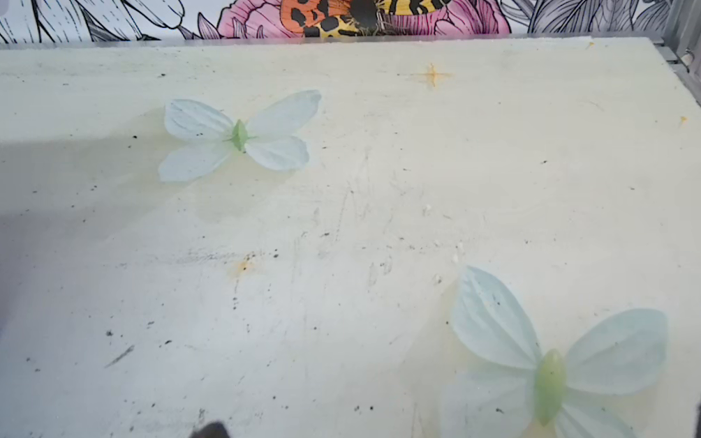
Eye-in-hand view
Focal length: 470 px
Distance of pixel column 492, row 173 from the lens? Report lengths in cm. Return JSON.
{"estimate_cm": 28.3}
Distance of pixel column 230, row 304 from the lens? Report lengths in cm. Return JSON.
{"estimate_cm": 25.1}
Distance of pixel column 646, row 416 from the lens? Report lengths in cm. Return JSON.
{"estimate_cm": 18.1}
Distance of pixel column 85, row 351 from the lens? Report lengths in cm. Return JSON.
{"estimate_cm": 24.7}
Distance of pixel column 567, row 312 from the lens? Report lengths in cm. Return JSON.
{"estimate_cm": 21.6}
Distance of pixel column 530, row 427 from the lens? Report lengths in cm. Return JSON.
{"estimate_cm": 18.8}
